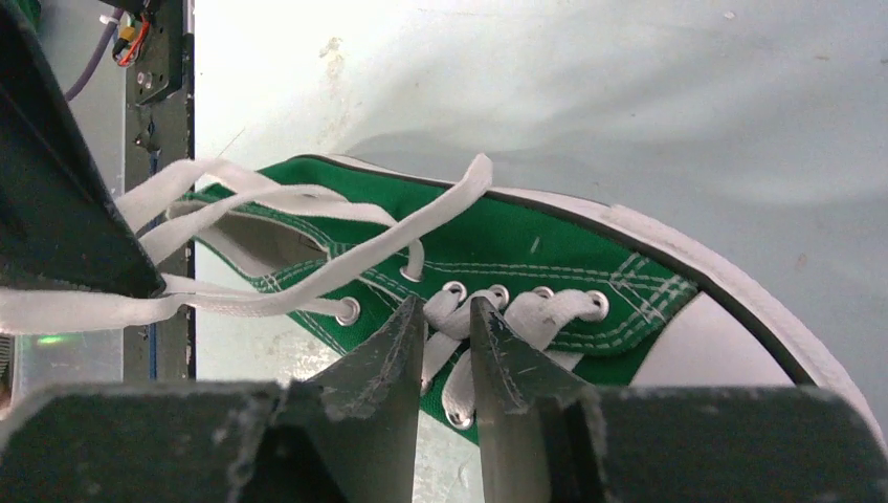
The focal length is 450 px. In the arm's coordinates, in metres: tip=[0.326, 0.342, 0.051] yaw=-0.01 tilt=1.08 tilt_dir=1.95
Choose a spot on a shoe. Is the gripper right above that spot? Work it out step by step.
Shoe: pixel (347, 235)
Going straight down, the gripper lands at: (445, 306)
Error right in the picture ≈ -0.039 m
Error up in the picture ≈ 0.027 m
Picture right, in the arm's axes = (cos(yaw), sin(yaw)) = (cos(-0.01), sin(-0.01)) = (1.000, -0.010)
Picture up, in the arm's axes = (-sin(yaw), cos(yaw)) = (0.010, 1.000)
Move = error right * picture right + error up * picture up = -0.039 * (1.000, -0.010) + 0.027 * (0.010, 1.000) = (-0.039, 0.027) m
Target = tip + move = (0.326, 0.342) + (-0.039, 0.027) = (0.287, 0.369) m
Distance to move = sqrt((-0.039)^2 + 0.027^2) = 0.047 m
Lined up (within 0.02 m)? 0.047 >= 0.02, so no
